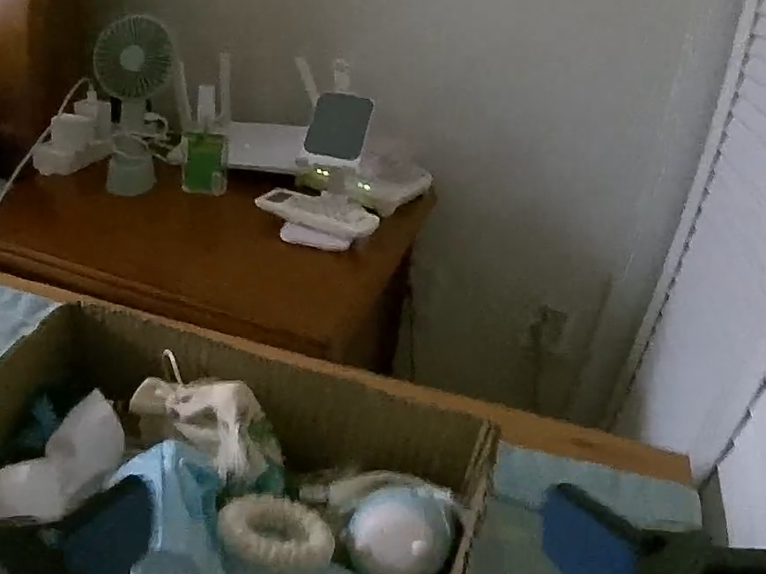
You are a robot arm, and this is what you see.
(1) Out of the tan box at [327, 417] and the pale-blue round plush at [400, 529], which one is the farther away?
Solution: tan box
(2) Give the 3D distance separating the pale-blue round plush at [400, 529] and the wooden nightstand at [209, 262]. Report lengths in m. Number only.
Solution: 0.430
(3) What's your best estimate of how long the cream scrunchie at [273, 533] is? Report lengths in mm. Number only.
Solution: 46
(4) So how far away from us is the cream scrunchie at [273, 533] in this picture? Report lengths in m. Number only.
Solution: 0.251
